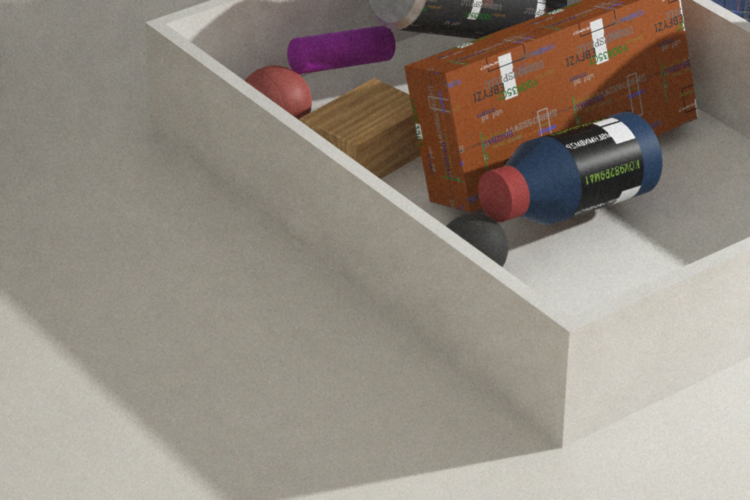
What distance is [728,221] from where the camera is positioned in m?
1.482

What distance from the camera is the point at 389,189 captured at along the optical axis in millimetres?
1376

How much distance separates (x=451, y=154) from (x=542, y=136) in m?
0.056

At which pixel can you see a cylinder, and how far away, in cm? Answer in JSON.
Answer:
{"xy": [341, 49], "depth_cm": 155.3}

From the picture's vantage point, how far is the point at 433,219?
1351 millimetres

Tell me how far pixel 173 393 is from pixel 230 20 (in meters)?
0.308

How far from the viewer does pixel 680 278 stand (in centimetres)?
130.6

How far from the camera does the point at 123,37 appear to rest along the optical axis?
5.470 ft

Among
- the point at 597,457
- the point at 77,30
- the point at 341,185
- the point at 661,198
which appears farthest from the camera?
the point at 77,30

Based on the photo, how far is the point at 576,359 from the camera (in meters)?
1.281

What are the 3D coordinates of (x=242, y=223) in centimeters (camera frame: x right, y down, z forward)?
(-7.9, -1.6, 148.2)

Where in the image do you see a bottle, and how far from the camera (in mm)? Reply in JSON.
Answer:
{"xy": [574, 171], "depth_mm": 1421}

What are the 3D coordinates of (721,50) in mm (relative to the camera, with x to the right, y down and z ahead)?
(215, -124, 1553)

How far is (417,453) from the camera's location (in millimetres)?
1304

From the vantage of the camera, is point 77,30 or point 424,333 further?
point 77,30

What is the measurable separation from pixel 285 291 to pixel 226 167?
11.8cm

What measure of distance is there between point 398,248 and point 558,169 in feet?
0.357

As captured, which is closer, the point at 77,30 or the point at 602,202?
the point at 602,202

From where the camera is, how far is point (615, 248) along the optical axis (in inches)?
57.41
